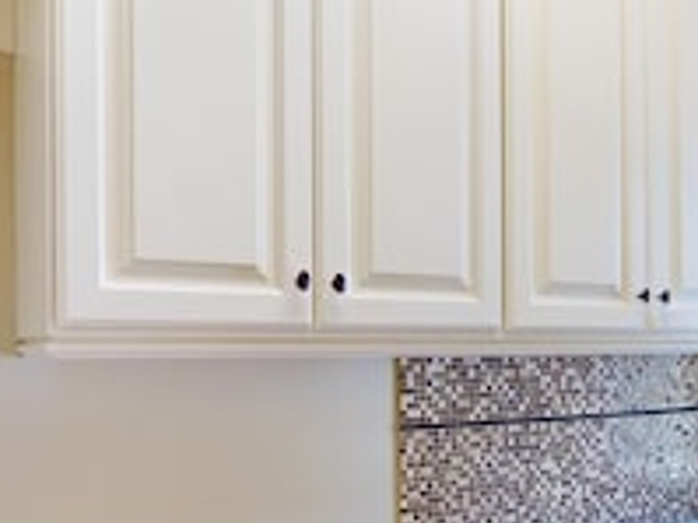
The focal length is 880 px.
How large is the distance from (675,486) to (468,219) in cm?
112

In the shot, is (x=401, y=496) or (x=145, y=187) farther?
(x=401, y=496)

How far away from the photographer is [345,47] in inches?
55.9

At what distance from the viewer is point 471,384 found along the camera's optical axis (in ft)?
6.17

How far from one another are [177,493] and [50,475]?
0.22 meters

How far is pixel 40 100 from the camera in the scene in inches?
49.3

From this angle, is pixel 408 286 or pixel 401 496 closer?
pixel 408 286

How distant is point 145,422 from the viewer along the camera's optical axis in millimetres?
1570

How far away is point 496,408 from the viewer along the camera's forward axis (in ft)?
6.25

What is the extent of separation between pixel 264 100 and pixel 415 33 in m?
0.30

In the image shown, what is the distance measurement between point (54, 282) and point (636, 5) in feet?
3.92

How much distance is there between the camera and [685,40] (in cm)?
177

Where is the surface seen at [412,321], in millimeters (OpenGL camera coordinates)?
(113, -102, -1434)

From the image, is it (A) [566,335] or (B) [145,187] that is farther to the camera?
(A) [566,335]

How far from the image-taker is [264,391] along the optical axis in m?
1.68

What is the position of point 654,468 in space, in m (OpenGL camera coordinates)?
(0.78, -0.53, -2.11)

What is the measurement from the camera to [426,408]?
5.98ft

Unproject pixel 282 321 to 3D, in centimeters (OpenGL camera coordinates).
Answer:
(-9, -9, -134)

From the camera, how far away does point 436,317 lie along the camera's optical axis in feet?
4.77

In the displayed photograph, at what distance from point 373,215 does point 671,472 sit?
4.04ft

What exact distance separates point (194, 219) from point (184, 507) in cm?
59
